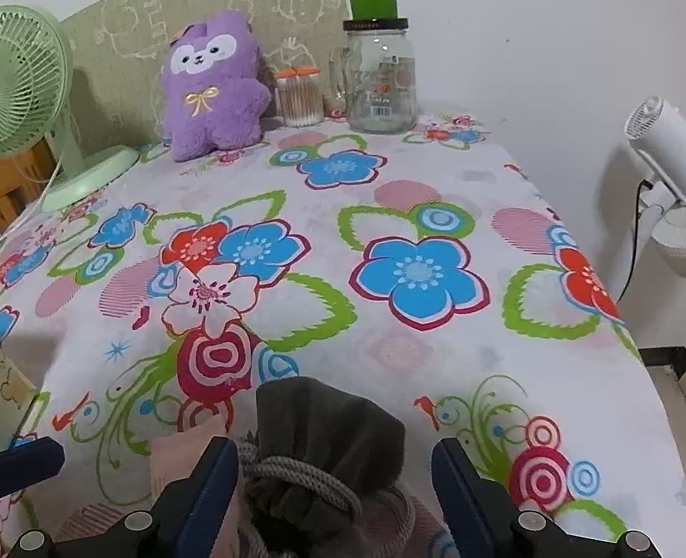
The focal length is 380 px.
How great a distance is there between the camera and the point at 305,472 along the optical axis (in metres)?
0.10

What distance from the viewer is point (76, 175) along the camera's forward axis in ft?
1.50

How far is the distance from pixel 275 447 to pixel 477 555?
0.236 ft

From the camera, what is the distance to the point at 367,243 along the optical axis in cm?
25.4

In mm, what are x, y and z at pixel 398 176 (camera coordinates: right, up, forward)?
(49, 91, 331)

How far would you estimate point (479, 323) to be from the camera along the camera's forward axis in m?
0.19

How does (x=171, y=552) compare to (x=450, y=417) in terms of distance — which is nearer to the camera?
(x=171, y=552)

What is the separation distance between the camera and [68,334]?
0.22 meters

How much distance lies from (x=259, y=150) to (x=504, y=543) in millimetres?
439

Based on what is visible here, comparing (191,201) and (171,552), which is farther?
(191,201)

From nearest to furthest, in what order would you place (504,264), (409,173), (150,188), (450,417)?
(450,417)
(504,264)
(409,173)
(150,188)

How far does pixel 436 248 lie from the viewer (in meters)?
0.24

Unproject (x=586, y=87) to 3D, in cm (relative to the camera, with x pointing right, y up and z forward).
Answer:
(38.9, 33.2, 47.8)

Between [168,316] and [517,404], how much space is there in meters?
0.20

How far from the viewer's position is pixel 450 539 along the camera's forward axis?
0.11 metres

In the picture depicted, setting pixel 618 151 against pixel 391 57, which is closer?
pixel 391 57

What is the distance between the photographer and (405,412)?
157 millimetres

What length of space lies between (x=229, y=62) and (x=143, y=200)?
203 mm

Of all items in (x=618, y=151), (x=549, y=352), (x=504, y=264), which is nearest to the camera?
(x=549, y=352)

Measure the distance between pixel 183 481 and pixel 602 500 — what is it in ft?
0.52

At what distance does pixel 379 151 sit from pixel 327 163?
0.188 feet

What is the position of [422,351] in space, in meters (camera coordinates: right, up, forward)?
(0.039, -0.034, 0.182)

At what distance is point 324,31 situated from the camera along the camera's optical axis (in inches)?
18.51
